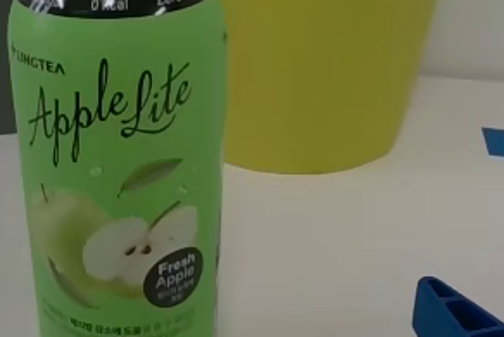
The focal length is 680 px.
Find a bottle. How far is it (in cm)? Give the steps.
Position in the image: (118, 159)
Endpoints: (18, 136), (223, 136)
Apparent size = 223 - 18 = 205 px
Physical size ≈ 5.8 cm
Depth = focal length * physical size / apparent size = 680 * 5.8 / 205 = 19.2 cm
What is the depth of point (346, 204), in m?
0.378
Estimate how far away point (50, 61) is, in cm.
17.1
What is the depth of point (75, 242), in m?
0.193
